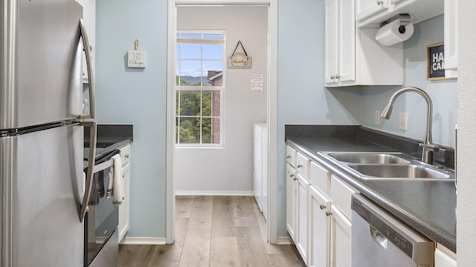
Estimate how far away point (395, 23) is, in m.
2.084
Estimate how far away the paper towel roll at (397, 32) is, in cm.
213.7
